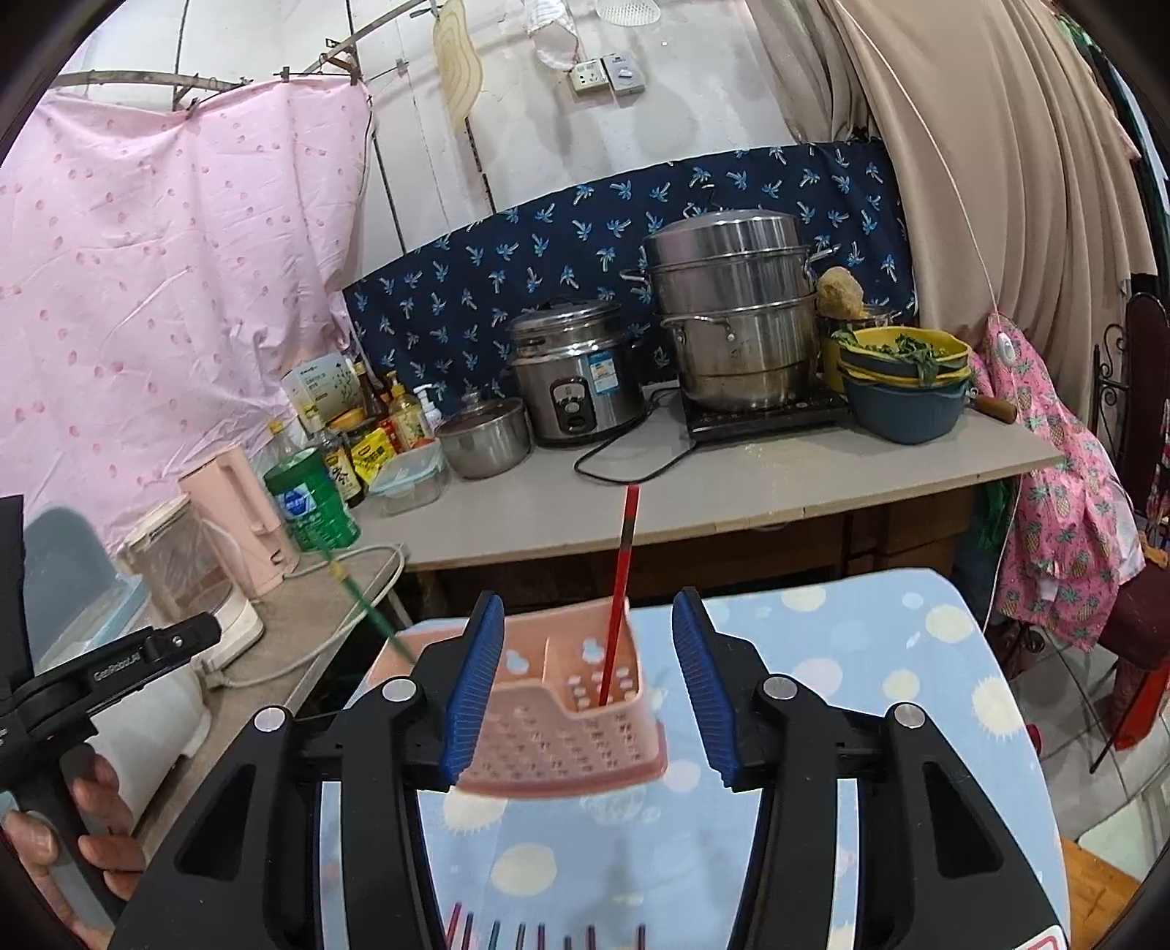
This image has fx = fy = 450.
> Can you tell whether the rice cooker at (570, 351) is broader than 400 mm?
No.
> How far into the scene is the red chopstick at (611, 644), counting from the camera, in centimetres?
Roughly 29.3 cm.
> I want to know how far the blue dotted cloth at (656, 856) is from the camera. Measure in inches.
Roughly 9.4 in.
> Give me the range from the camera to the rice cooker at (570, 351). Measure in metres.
Roughly 0.788 m.
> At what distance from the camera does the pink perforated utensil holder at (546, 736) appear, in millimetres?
Roughly 270 mm.
